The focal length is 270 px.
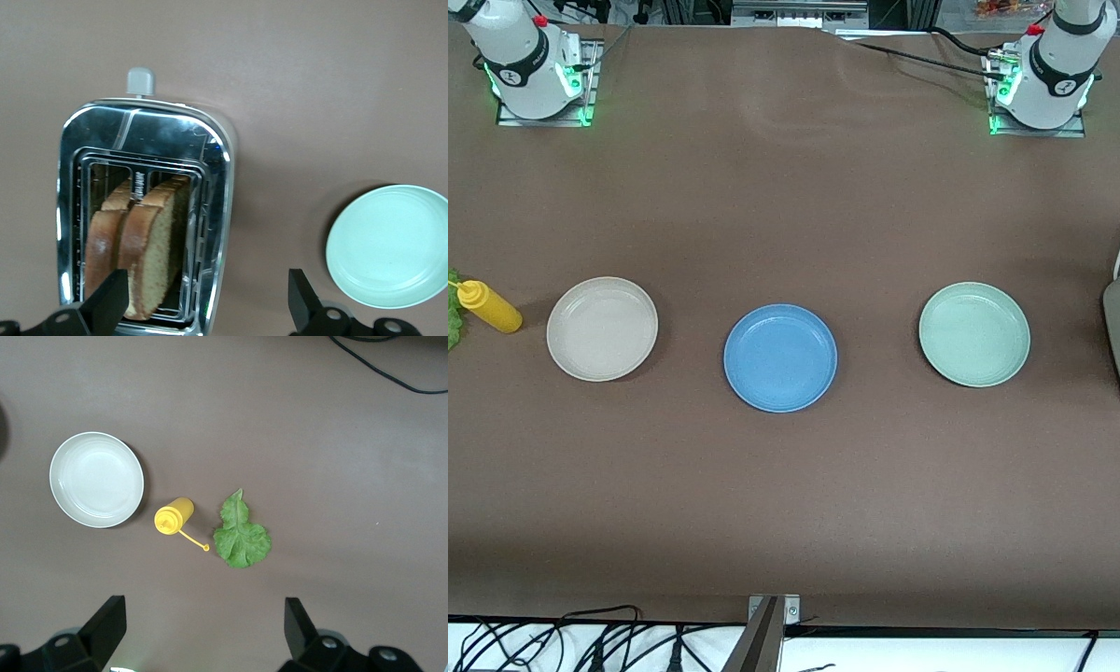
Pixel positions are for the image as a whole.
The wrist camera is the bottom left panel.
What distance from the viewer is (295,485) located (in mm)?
570

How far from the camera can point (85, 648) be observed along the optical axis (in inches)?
4.31

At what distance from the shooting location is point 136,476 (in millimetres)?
567

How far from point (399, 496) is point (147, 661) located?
69.0 centimetres

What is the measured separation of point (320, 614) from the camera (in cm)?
61.6

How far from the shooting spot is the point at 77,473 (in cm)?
57.4

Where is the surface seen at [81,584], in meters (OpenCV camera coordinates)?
(-0.334, 0.183, 0.623)

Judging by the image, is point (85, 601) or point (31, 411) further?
point (85, 601)

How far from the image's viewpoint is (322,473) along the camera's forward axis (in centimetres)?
56.4

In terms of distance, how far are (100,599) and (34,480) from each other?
304 millimetres

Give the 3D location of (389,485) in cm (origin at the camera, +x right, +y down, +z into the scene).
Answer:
(34.3, -4.2, 56.4)

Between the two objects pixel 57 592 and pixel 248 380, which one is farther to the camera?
pixel 57 592

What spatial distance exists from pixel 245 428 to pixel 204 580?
0.34m

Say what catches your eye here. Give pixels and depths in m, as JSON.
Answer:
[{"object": "lettuce", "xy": [239, 536], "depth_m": 0.575}]

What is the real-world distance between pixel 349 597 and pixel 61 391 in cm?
76.4

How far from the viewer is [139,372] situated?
1.778 feet

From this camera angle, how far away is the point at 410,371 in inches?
20.69

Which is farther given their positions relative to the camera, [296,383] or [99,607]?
[99,607]
